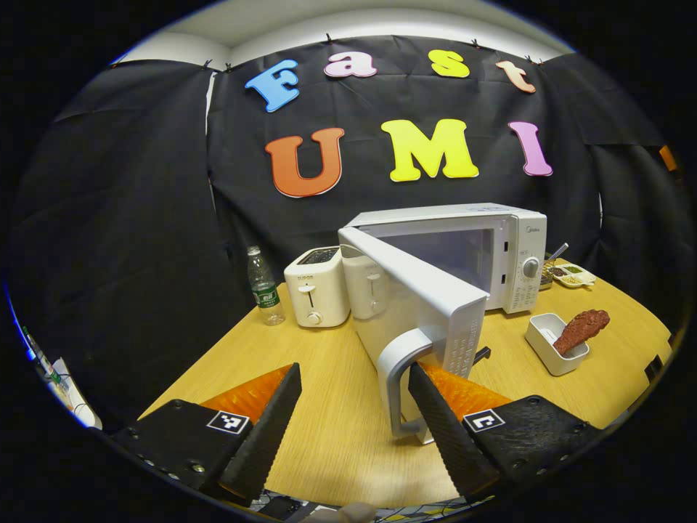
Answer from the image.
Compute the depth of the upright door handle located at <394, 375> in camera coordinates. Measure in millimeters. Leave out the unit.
131

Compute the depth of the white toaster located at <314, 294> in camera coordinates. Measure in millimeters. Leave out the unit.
479

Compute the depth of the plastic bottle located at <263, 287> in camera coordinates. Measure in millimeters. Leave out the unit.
507

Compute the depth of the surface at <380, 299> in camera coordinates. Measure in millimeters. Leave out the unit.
224

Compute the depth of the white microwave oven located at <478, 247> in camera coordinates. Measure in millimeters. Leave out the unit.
477

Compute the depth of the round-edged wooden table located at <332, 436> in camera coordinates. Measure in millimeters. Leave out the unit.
222

